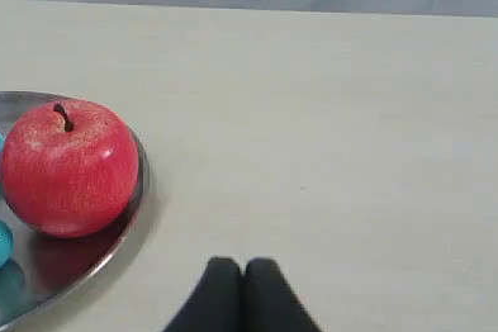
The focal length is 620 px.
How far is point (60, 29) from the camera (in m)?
0.650
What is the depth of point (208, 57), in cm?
58.7
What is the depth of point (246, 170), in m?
0.440
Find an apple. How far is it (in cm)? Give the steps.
Pixel: (70, 156)
Edge pixels: (52, 234), (85, 101)
Size in the image = sqrt((85 - 52)**2 + (234 - 101)**2) = 137 px
True size ~ 8.2 cm
Depth = focal length * true size / size in the image = 620 * 8.2 / 137 = 37.1 cm
